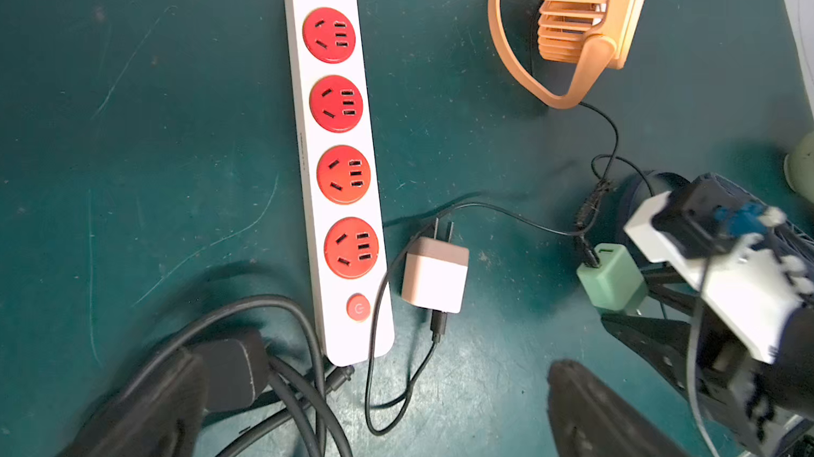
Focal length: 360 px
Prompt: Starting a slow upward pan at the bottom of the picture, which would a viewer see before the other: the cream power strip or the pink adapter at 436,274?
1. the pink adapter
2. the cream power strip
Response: 1.

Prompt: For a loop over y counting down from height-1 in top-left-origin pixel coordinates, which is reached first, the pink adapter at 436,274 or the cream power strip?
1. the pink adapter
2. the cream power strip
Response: 1.

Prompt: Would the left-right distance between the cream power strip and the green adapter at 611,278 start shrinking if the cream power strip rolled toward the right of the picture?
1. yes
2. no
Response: 1.

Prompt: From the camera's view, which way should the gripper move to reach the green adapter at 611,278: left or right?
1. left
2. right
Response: 2.

